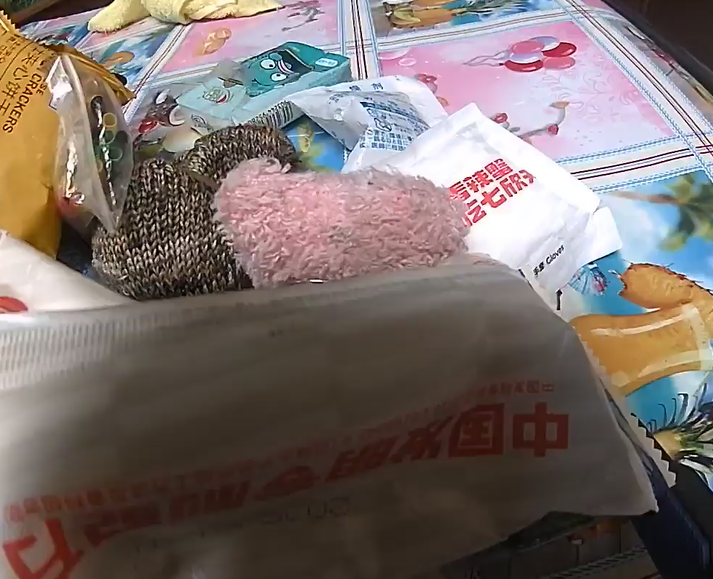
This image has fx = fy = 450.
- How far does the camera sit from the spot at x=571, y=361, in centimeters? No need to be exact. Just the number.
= 7
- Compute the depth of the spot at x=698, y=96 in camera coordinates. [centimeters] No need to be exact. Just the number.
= 17
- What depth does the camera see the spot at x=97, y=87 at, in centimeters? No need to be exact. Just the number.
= 10
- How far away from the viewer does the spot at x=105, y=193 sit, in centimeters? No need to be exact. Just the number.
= 10
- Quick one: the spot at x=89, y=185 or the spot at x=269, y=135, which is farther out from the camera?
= spot at x=269, y=135
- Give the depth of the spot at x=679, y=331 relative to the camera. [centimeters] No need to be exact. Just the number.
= 12
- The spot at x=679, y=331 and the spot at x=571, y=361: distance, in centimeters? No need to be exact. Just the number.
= 8
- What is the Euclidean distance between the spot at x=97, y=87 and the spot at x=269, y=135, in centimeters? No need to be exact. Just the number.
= 6
